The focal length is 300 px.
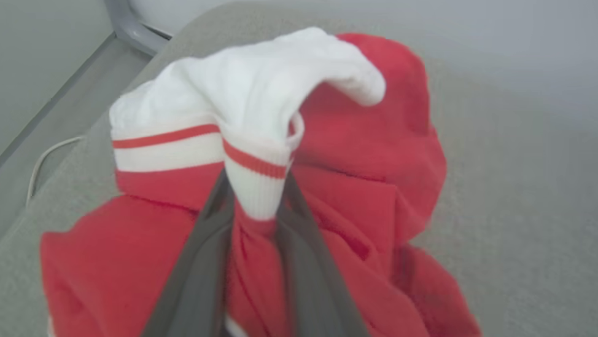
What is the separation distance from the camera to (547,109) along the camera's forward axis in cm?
44.7

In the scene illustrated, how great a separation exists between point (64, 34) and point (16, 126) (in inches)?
7.35

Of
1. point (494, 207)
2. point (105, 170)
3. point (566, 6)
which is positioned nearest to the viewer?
point (105, 170)

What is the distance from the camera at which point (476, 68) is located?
440 millimetres

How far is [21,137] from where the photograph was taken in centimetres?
49.3

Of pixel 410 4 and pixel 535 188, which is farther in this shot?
pixel 410 4

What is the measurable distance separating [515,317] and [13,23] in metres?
0.672

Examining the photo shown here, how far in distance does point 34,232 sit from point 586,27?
1.870 ft

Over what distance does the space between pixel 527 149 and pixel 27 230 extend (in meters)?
0.406

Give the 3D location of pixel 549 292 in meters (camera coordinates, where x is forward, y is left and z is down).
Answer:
(0.222, -0.171, 0.085)

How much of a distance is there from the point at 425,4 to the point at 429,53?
2.91 inches

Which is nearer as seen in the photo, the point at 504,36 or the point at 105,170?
the point at 105,170

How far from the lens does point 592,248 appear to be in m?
0.247

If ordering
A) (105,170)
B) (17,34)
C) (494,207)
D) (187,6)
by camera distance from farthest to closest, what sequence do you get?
(187,6)
(17,34)
(494,207)
(105,170)

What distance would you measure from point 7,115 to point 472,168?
2.196ft

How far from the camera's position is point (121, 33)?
59.8 centimetres

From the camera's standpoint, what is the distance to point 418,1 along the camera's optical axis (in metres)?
0.396

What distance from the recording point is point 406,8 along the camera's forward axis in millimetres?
409

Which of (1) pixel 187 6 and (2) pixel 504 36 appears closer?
(2) pixel 504 36

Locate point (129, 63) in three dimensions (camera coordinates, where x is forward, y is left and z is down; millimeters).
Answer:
(622, 378, -234)

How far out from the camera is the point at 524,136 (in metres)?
0.295

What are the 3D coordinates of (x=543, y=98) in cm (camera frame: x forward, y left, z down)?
(43.6, -33.7, -9.8)

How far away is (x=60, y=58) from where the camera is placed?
491 millimetres
